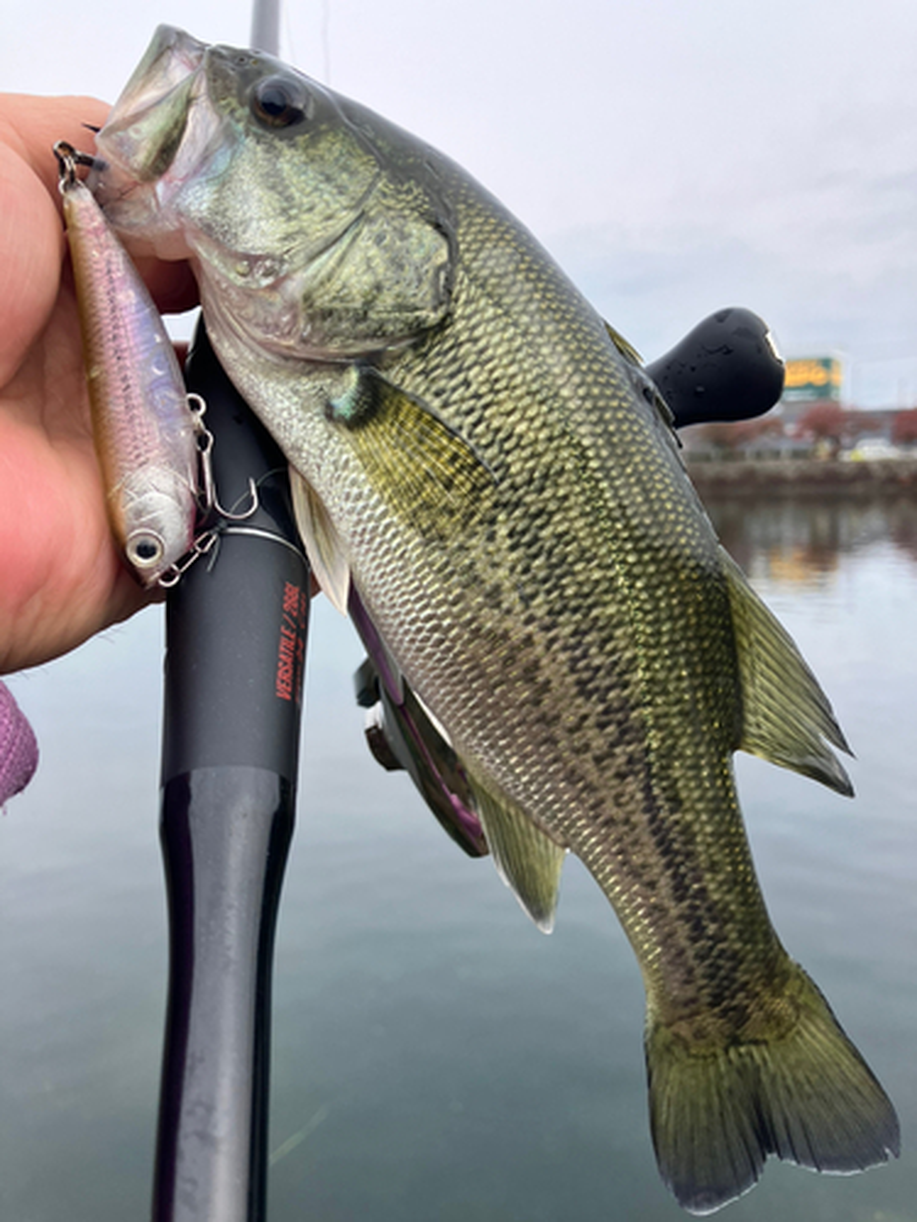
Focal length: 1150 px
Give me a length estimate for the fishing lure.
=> Around 8.7 cm.
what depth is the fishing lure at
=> Around 22.1 cm.
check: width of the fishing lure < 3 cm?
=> Yes.
